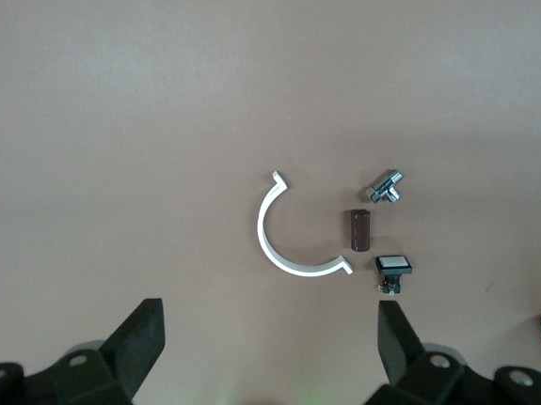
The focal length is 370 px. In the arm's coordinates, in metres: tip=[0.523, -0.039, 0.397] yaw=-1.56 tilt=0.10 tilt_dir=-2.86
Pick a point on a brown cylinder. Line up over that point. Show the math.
Brown cylinder: at (360, 216)
Going straight down, the gripper lands at: (279, 177)
Gap right in the picture ≈ 0.120 m
Gap up in the picture ≈ -0.060 m
Picture right, in the arm's axes = (cos(yaw), sin(yaw)) = (cos(-1.56), sin(-1.56)) = (0.011, -1.000)
Picture up, in the arm's axes = (-sin(yaw), cos(yaw)) = (1.000, 0.011)
Move = gap right × picture right + gap up × picture up = 0.120 × (0.011, -1.000) + (-0.060) × (1.000, 0.011) = (-0.059, -0.121) m
New position = tip + move = (0.523, -0.039) + (-0.059, -0.121) = (0.464, -0.160) m
Distance to move = √((-0.059)² + (-0.121)²) = 0.135 m
Lined up already (within 0.02 m)? 0.135 ≥ 0.02, so no
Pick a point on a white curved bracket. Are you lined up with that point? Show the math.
White curved bracket: at (302, 271)
Going straight down, the gripper lands at: (279, 177)
Gap right in the picture ≈ 0.032 m
Gap up in the picture ≈ -0.150 m
Picture right, in the arm's axes = (cos(yaw), sin(yaw)) = (cos(-1.56), sin(-1.56)) = (0.011, -1.000)
Picture up, in the arm's axes = (-sin(yaw), cos(yaw)) = (1.000, 0.011)
Move = gap right × picture right + gap up × picture up = 0.032 × (0.011, -1.000) + (-0.150) × (1.000, 0.011) = (-0.150, -0.034) m
New position = tip + move = (0.523, -0.039) + (-0.150, -0.034) = (0.373, -0.073) m
Distance to move = √((-0.150)² + (-0.034)²) = 0.154 m
Lined up (within 0.02 m)? 0.154 ≥ 0.02, so no
